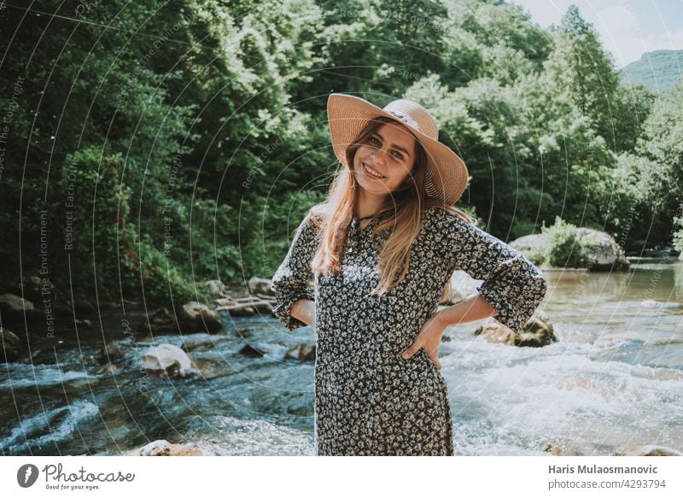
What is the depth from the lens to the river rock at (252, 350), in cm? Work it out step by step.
Opposite edges: (241, 347), (263, 357)
Actual size across the view ≈ 15.0 cm
Apparent size = √((263 − 241)² + (357 − 347)²) = 24 px
Focal length ≈ 600 px
Depth = focal length × actual size ÷ apparent size = 600 × 15.0 ÷ 24 = 375.0 cm
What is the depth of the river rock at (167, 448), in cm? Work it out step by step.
Opposite edges: (122, 453), (202, 453)
Actual size across the view ≈ 34.7 cm
Apparent size = 202 − 122 = 80 px
Depth = focal length × actual size ÷ apparent size = 600 × 34.7 ÷ 80 = 260.2 cm
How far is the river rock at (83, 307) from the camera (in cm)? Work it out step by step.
Opposite edges: (68, 304), (95, 307)
Actual size across the view ≈ 15.7 cm
Apparent size = √((95 − 68)² + (307 − 304)²) = 27 px
Depth = focal length × actual size ÷ apparent size = 600 × 15.7 ÷ 27 = 348.9 cm
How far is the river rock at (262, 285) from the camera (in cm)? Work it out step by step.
Opposite edges: (247, 284), (271, 288)
Actual size across the view ≈ 17.7 cm
Apparent size = √((271 − 247)² + (288 − 284)²) = 24 px
Depth = focal length × actual size ÷ apparent size = 600 × 17.7 ÷ 24 = 442.5 cm
